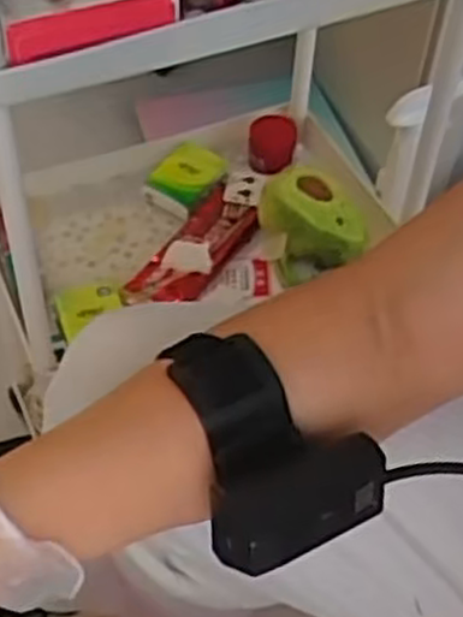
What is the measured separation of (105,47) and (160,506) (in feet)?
0.783

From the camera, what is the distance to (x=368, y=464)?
0.359 meters

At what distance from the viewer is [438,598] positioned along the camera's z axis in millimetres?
446

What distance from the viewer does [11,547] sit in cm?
30.6

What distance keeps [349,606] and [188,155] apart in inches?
17.43

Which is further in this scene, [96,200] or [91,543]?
[96,200]

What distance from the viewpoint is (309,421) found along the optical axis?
370 millimetres

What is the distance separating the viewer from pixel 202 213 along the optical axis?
74.7 cm

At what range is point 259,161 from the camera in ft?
2.636

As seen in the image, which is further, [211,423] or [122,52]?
[122,52]

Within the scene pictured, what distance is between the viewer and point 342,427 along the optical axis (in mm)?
375

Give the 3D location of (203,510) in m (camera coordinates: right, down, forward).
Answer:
(-0.011, 0.080, 0.364)

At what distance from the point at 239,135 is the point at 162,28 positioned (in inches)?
13.86

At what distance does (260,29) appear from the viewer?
0.509 metres

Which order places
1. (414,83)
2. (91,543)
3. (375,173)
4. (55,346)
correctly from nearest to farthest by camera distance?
(91,543), (55,346), (414,83), (375,173)

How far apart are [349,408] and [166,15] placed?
0.229 m

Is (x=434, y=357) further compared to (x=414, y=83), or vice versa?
(x=414, y=83)

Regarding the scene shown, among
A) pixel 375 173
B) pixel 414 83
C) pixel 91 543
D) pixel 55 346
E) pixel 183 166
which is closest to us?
pixel 91 543

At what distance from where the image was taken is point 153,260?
2.385 ft

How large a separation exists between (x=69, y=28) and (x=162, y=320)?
0.490ft

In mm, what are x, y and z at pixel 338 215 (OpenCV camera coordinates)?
(81, -70, 718)

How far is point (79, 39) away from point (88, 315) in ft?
0.821

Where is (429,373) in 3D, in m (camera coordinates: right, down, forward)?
(0.078, 0.026, 0.373)
